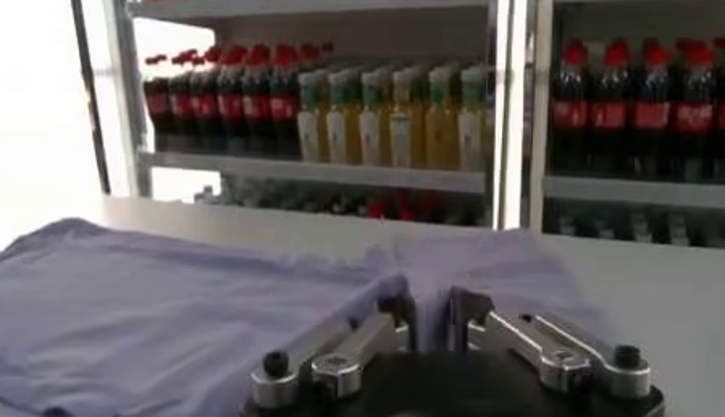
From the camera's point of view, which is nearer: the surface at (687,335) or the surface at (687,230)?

The surface at (687,335)

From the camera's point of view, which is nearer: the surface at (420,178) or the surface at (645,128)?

The surface at (645,128)

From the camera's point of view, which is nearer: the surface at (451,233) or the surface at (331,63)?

The surface at (451,233)

